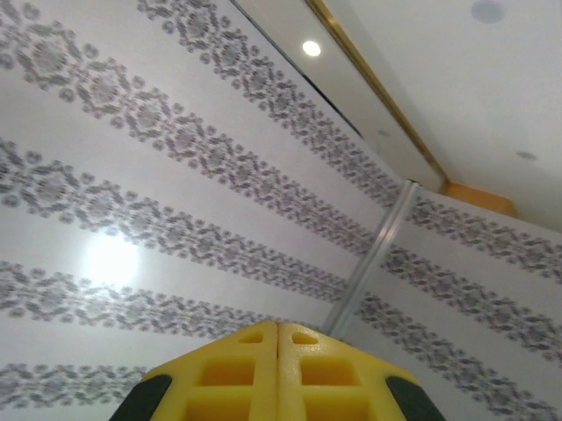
Please determine how far apart the spot at (252, 277) and the spot at (213, 174) are. (Unit: inches) -> 9.1
what depth is the spot at (213, 174) at
(Unit: inches) -> 21.1
does the spot at (449, 378) exceed 13 inches in distance from the camera
True or false? -> True.
